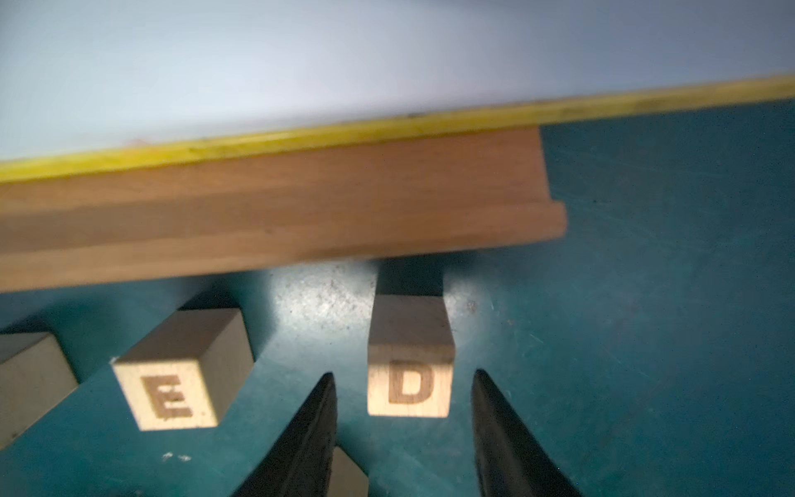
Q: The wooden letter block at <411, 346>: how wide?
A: 2.9 centimetres
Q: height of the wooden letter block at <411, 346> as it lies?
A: 3.1 centimetres
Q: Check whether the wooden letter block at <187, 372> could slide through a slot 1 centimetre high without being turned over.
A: No
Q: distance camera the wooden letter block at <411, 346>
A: 9.3 centimetres
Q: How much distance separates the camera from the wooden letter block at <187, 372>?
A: 9.8 centimetres
